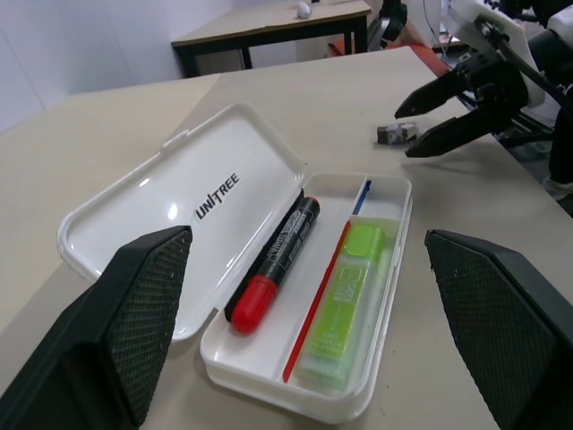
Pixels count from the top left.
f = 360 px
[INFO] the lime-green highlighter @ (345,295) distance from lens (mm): 200
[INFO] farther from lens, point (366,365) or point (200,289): point (200,289)
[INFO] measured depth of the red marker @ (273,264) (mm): 227
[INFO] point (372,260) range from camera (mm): 222
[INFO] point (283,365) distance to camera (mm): 182
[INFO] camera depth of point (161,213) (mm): 209
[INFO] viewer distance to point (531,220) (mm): 244
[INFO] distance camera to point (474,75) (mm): 272
